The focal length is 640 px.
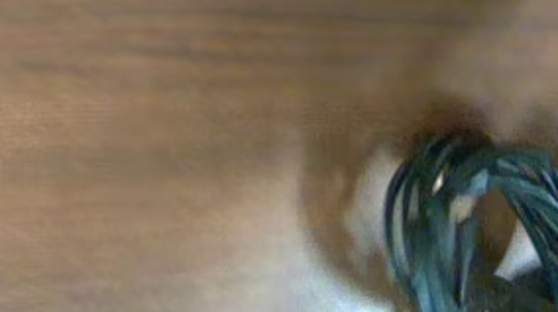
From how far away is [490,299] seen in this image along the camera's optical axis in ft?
0.33

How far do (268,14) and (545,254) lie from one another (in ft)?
0.66

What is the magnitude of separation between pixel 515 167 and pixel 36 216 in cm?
24.7

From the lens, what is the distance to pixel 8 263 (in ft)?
0.94

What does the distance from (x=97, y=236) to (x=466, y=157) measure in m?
0.20

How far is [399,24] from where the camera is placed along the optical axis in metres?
0.36

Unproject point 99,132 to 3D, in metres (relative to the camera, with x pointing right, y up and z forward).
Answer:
(-0.086, 0.011, 0.298)

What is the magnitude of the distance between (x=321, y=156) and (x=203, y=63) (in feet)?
0.26

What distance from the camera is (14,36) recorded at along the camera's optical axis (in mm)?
280

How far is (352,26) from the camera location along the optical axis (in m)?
0.35

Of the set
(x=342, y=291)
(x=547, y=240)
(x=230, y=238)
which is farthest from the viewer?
(x=547, y=240)

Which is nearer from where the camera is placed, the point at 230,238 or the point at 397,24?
the point at 230,238

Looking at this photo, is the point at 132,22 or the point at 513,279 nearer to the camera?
the point at 132,22

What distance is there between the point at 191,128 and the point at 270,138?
1.64 inches

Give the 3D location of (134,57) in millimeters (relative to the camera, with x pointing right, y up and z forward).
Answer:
(-71, 48, 303)

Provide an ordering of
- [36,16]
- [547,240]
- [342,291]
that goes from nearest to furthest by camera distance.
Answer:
[36,16] → [342,291] → [547,240]

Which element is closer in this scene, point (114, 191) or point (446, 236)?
point (114, 191)

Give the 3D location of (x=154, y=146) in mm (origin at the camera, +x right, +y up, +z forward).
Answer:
(-61, 5, 309)

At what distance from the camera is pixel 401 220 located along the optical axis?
357mm

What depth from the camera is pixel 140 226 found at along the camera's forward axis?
1.011 feet

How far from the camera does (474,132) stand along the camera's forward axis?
37.8cm

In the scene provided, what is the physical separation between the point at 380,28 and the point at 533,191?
0.382 feet

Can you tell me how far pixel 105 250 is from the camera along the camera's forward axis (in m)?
0.30
